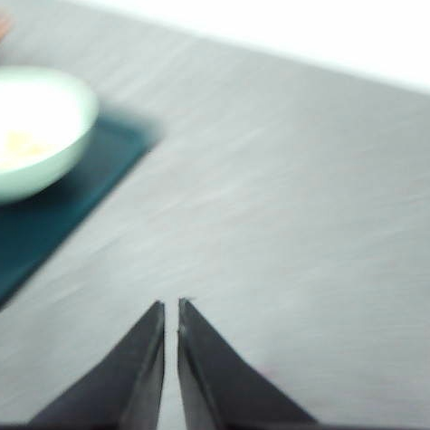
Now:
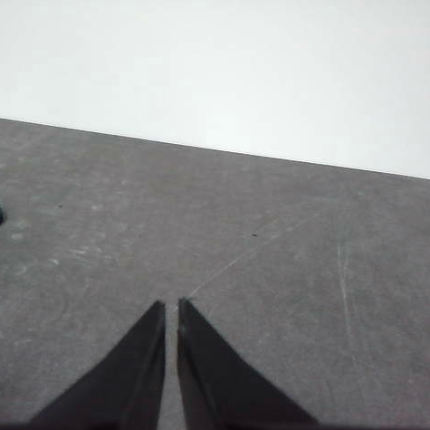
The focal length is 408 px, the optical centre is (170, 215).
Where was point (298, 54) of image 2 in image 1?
out of view
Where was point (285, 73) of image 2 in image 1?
out of view
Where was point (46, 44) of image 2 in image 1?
out of view
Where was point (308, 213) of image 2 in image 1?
out of view
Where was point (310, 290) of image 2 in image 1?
out of view
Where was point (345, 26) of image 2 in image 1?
out of view
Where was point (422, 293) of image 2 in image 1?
out of view
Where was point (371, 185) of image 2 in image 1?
out of view
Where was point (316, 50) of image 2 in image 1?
out of view
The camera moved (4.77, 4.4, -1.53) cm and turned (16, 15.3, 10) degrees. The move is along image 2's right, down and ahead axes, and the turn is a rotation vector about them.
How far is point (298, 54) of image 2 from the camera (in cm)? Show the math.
In image 1: out of view, so can't triangulate
Estimated depth ≈ 63.9 cm
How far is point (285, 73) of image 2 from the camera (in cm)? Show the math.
In image 1: out of view, so can't triangulate
Estimated depth ≈ 65.3 cm
